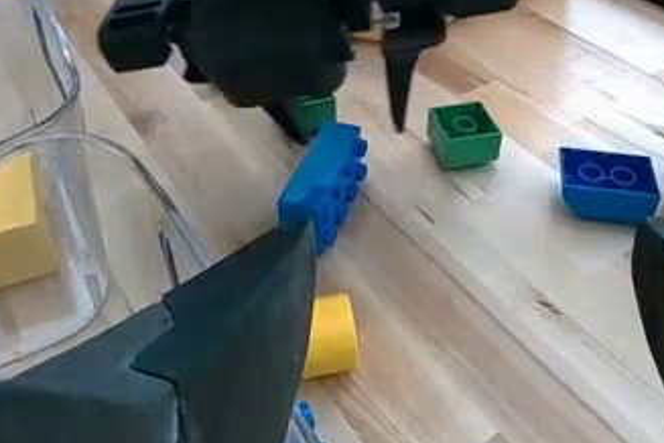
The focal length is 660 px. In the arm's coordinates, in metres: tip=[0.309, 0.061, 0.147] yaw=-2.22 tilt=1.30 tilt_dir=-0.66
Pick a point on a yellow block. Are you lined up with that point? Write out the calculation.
Yellow block: pixel (7, 244)
Spot straight below the gripper: below the image
Error right in the image ≈ -0.178 m
Error up in the image ≈ 0.117 m
Image right, in the arm's axes = (cos(yaw), sin(yaw)) = (cos(-2.22), sin(-2.22)) = (-0.605, -0.797)
Image up, in the arm's axes = (-sin(yaw), cos(yaw)) = (0.797, -0.605)
Move = error right × image right + error up × image up = -0.178 × (-0.605, -0.797) + 0.117 × (0.797, -0.605) = (0.201, 0.071) m
New position = tip + move = (0.309, 0.061) + (0.201, 0.071) = (0.510, 0.132) m
Length of the move = √(0.201² + 0.071²) = 0.213 m
Lined up (within 0.02 m)? 0.213 ≥ 0.02, so no
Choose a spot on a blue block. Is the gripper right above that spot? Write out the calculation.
Blue block: pixel (608, 179)
Spot straight below the gripper: below the image
Error right in the image ≈ 0.091 m
Error up in the image ≈ 0.176 m
Image right, in the arm's axes = (cos(yaw), sin(yaw)) = (cos(-2.22), sin(-2.22)) = (-0.605, -0.797)
Image up, in the arm's axes = (-sin(yaw), cos(yaw)) = (0.797, -0.605)
Move = error right × image right + error up × image up = 0.091 × (-0.605, -0.797) + 0.176 × (0.797, -0.605) = (0.085, -0.179) m
New position = tip + move = (0.309, 0.061) + (0.085, -0.179) = (0.394, -0.118) m
Length of the move = √(0.085² + (-0.179)²) = 0.198 m
Lined up (within 0.02 m)? 0.198 ≥ 0.02, so no
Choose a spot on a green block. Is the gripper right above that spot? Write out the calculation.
Green block: pixel (463, 131)
Spot straight below the gripper: below the image
Error right in the image ≈ 0.020 m
Error up in the image ≈ 0.211 m
Image right, in the arm's axes = (cos(yaw), sin(yaw)) = (cos(-2.22), sin(-2.22)) = (-0.605, -0.797)
Image up, in the arm's axes = (-sin(yaw), cos(yaw)) = (0.797, -0.605)
Move = error right × image right + error up × image up = 0.020 × (-0.605, -0.797) + 0.211 × (0.797, -0.605) = (0.156, -0.144) m
New position = tip + move = (0.309, 0.061) + (0.156, -0.144) = (0.465, -0.083) m
Length of the move = √(0.156² + (-0.144)²) = 0.212 m
Lined up (within 0.02 m)? 0.212 ≥ 0.02, so no
